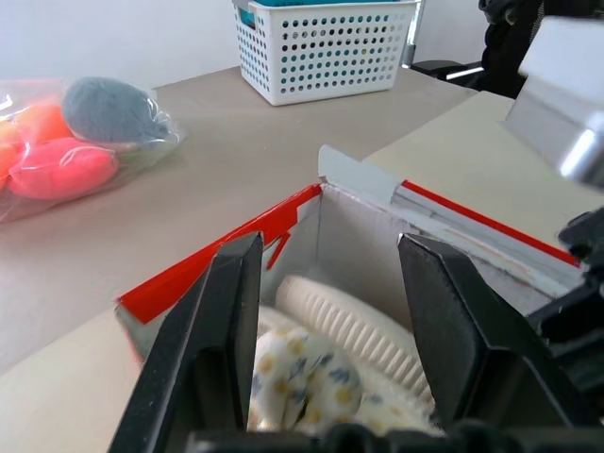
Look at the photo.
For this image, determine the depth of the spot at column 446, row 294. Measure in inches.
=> 2.8
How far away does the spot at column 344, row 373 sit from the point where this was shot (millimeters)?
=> 167
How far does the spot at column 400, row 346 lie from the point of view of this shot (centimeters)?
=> 18.5
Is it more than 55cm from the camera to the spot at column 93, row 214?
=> No
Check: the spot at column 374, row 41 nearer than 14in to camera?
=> No
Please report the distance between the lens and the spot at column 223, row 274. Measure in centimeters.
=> 7.4
